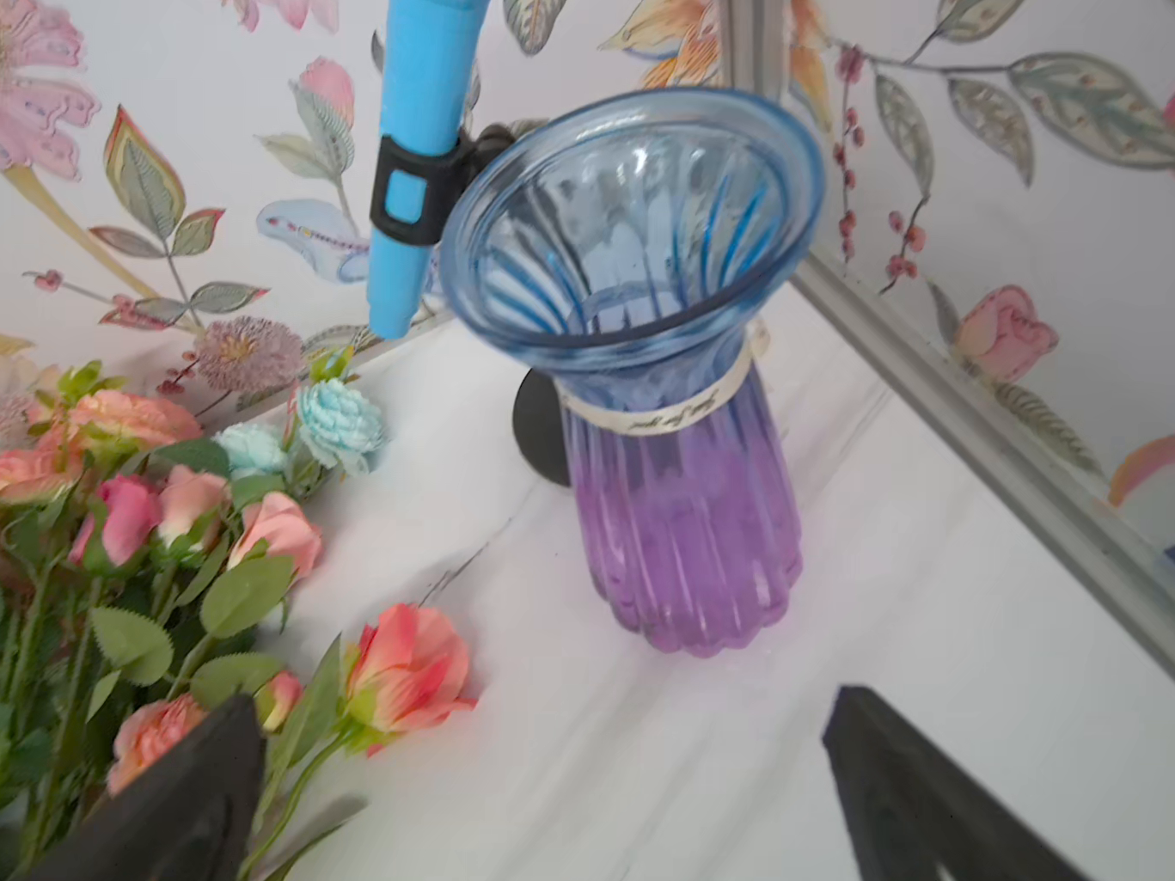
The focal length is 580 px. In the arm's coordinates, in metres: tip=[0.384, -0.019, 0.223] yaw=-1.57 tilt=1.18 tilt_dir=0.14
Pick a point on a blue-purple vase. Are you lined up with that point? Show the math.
Blue-purple vase: at (666, 413)
Spot straight below the gripper: (694, 854)
Gap right in the picture ≈ 0.025 m (measured in the arm's xy plane; from this camera angle, the point appears left of the landing spot)
Gap up in the picture ≈ 0.085 m
Picture right, in the arm's axes = (cos(yaw), sin(yaw)) = (cos(-1.57), sin(-1.57)) = (0.001, -1.000)
Picture up, in the arm's axes = (-sin(yaw), cos(yaw)) = (1.000, 0.001)
Move = gap right * picture right + gap up * picture up = 0.025 * (0.001, -1.000) + 0.085 * (1.000, 0.001) = (0.085, -0.025) m
Goal = tip + move = (0.384, -0.019) + (0.085, -0.025) = (0.469, -0.044) m
Distance to move = sqrt(0.085^2 + (-0.025)^2) = 0.089 m
Lined up (within 0.02 m)? 0.089 >= 0.02, so no
